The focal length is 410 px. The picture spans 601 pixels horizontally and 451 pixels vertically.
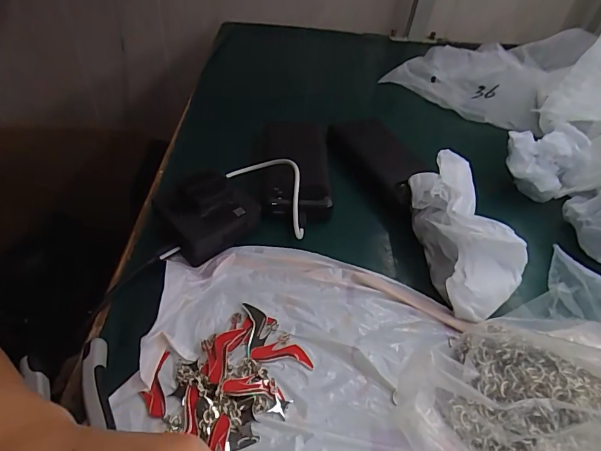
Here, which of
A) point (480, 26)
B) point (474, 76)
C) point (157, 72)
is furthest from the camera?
point (157, 72)

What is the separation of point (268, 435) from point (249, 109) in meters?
0.680

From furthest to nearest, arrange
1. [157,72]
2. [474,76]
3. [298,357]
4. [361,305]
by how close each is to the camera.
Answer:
1. [157,72]
2. [474,76]
3. [361,305]
4. [298,357]

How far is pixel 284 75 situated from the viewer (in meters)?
0.753

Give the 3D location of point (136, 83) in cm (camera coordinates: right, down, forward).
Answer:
(-40.8, -35.1, 100.1)

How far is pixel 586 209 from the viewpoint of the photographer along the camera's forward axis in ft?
1.368

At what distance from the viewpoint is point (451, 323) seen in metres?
0.343

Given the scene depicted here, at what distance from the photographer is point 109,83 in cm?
100.9

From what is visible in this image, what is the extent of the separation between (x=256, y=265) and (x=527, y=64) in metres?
0.533

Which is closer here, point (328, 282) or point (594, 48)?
point (328, 282)

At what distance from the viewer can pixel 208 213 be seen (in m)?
0.362

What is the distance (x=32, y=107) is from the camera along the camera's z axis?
2.872 ft

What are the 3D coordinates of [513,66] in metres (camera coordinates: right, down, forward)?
(0.305, -0.228, 0.601)

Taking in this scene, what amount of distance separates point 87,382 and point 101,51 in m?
0.930

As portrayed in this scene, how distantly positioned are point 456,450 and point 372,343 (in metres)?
0.087

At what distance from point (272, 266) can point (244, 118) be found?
0.593 m

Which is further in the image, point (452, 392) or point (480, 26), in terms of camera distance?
point (480, 26)

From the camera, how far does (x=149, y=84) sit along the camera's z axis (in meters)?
0.983

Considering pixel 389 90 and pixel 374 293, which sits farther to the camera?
pixel 389 90

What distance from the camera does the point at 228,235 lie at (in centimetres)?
36.0

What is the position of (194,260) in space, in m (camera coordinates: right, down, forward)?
(-0.094, 0.030, 0.356)

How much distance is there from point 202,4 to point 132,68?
0.272m

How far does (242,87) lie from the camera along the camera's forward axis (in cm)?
80.3
